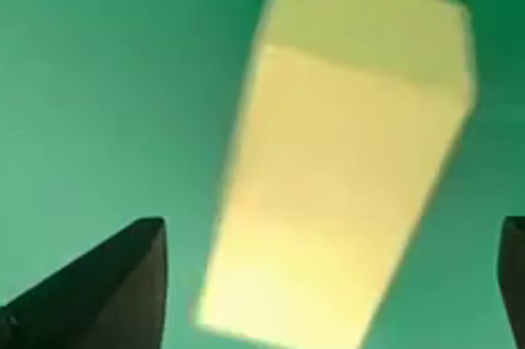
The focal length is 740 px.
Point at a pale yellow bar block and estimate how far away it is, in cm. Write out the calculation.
Location: (341, 151)
Opposite edges: (232, 138), (434, 192)
Size in the image = √((434 − 232)² + (192 − 138)²) = 209 px
Actual size ≈ 3.2 cm
Depth = focal length × actual size / size in the image = 740 × 3.2 / 209 = 11.3 cm
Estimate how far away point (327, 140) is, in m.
0.110
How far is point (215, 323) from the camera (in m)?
0.140
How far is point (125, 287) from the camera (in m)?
0.083
